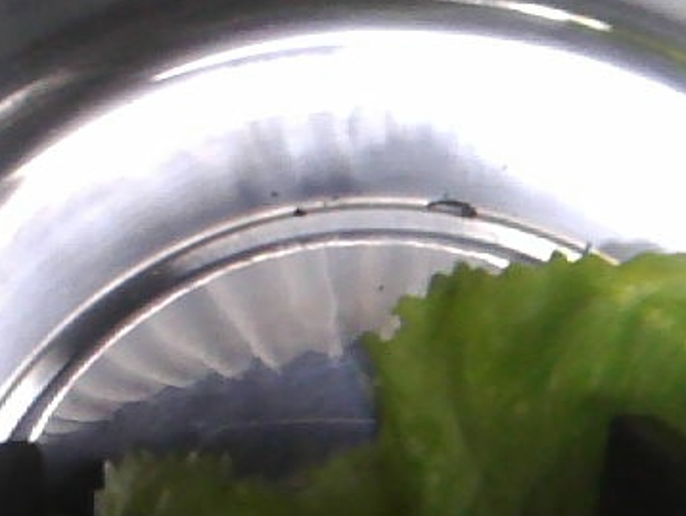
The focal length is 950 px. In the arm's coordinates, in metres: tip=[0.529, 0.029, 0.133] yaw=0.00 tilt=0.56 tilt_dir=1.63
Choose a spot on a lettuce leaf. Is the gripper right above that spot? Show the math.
Lettuce leaf: at (493, 469)
Going straight down, the gripper lands at: (320, 491)
Error right in the image ≈ 0.020 m
Error up in the image ≈ 0.004 m
Image right, in the arm's axes = (cos(yaw), sin(yaw)) = (cos(0.00), sin(0.00)) = (1.000, 0.000)
Image up, in the arm's axes = (-sin(yaw), cos(yaw)) = (0.000, 1.000)
Move = error right * image right + error up * image up = 0.020 * (1.000, 0.000) + 0.004 * (0.000, 1.000) = (0.020, 0.004) m
Target = tip + move = (0.529, 0.029) + (0.020, 0.004) = (0.549, 0.033) m
Length of the move = sqrt(0.020^2 + 0.004^2) = 0.02040 m
Lined up (within 0.02 m)? 0.02040 >= 0.02, so no
